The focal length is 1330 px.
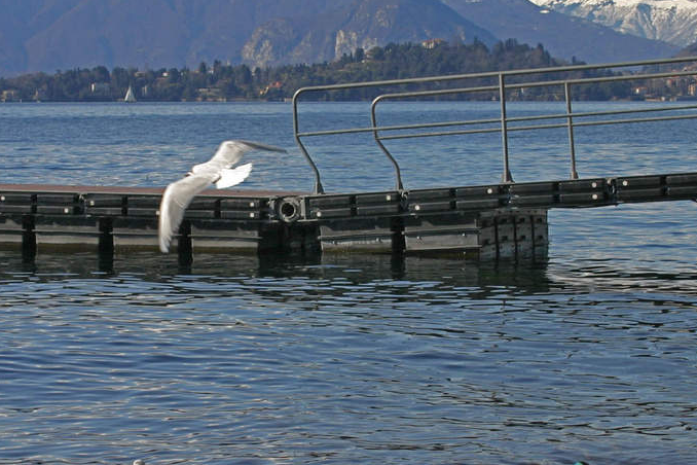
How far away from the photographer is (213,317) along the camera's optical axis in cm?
2221

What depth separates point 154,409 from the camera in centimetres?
1556

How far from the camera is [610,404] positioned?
15.8 metres

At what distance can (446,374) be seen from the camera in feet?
57.8

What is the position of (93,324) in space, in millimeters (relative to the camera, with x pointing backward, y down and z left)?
(-21541, 1504, 4177)

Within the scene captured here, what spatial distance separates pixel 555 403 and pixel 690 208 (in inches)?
1154

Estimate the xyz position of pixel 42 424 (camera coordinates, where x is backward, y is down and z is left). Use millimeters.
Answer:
(-14747, 2159, 3442)

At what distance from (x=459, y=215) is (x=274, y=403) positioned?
11.9 m

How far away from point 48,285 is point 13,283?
2.46 feet

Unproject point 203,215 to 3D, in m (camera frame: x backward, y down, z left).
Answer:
(-28.18, -0.36, 3.09)

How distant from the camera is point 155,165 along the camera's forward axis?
69.0m

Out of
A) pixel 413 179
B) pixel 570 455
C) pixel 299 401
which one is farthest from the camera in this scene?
pixel 413 179

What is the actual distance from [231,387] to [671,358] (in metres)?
6.17

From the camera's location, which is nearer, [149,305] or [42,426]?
[42,426]

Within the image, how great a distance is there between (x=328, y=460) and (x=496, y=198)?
1362cm

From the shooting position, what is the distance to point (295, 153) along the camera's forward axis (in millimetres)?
78006

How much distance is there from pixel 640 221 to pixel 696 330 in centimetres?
1900

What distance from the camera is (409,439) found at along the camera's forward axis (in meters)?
14.1

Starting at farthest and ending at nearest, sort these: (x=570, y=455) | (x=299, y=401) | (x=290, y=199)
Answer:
1. (x=290, y=199)
2. (x=299, y=401)
3. (x=570, y=455)

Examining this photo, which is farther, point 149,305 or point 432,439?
point 149,305

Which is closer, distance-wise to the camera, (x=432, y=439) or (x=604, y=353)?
(x=432, y=439)

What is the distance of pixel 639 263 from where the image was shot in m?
29.7

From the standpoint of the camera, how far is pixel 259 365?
18.2 meters
